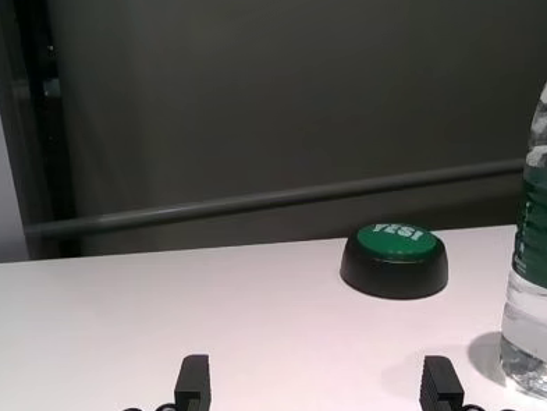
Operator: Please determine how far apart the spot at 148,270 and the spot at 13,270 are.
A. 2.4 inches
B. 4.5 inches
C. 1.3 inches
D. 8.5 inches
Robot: B
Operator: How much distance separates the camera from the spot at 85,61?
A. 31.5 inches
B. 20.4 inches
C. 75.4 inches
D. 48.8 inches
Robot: A
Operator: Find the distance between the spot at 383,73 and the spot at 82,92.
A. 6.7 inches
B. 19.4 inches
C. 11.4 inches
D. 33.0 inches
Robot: B
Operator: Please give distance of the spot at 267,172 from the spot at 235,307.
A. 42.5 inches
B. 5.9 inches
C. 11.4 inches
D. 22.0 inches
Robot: D
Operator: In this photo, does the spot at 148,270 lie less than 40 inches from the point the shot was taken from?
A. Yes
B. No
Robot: A
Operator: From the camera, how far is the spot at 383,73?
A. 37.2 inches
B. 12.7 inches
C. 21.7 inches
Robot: A
